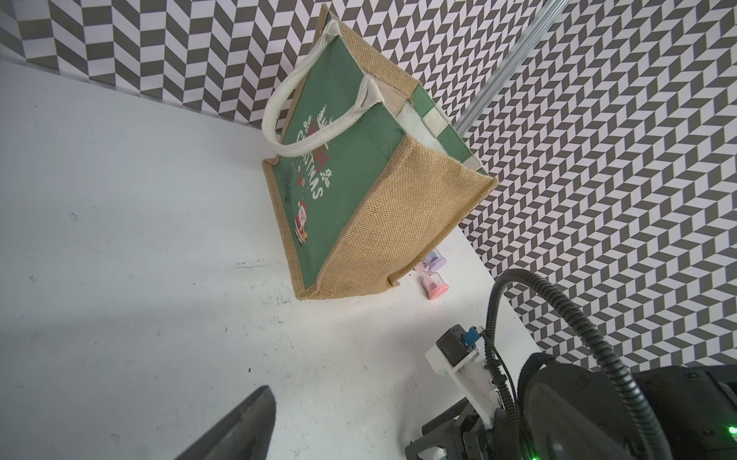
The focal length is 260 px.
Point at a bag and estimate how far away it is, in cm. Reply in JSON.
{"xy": [374, 181], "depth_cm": 24.0}
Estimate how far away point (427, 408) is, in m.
0.35
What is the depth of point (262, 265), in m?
0.33
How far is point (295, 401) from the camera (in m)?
0.26
